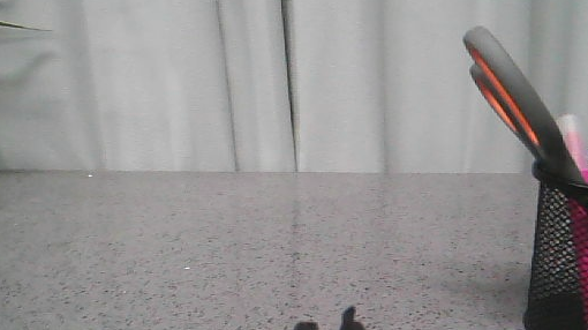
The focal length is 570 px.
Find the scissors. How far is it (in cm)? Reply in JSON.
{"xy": [511, 96], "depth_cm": 26.4}
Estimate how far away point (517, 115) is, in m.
0.272
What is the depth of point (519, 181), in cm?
61.8
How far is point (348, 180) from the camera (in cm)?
63.3
